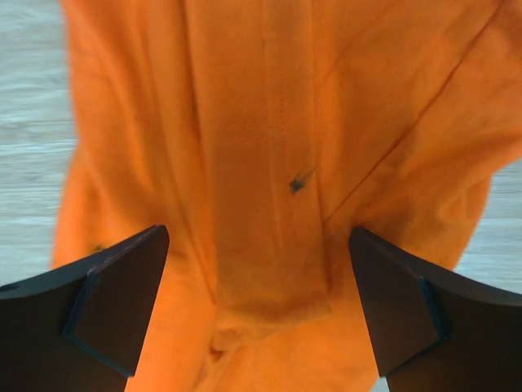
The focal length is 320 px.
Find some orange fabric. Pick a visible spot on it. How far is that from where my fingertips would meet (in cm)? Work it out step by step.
Where the fingertips would meet: pixel (256, 234), depth ~ 14.9 cm
Orange fabric: pixel (262, 126), depth ~ 13.3 cm
Forward = object depth - fingertip depth = 13.3 - 14.9 = -1.6 cm
Right of the fingertips ~ 0.3 cm
Down from the fingertips ~ -4.6 cm
Distance = sqrt(forward**2 + right**2 + down**2) = sqrt((-1.6)**2 + 0.3**2 + (-4.6)**2) = 4.9 cm
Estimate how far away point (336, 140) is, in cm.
13.4
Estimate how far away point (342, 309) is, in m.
0.15
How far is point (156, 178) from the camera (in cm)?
14.9
